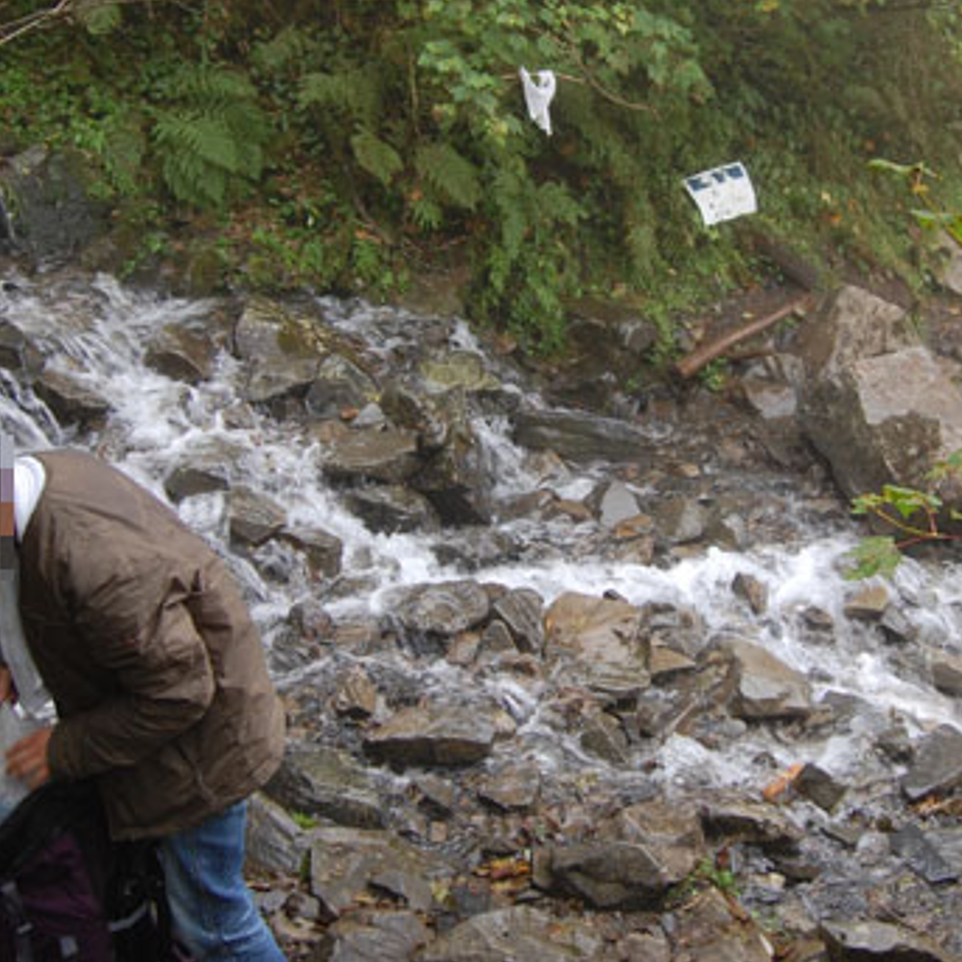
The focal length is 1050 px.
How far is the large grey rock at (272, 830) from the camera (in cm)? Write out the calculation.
Edges: (267, 797), (267, 877)
True size ≈ 29.4 cm
Size in the image = 877 - 797 = 80 px
Distance = focal length × true size / size in the image = 1050 × 29.4 / 80 = 385.9 cm
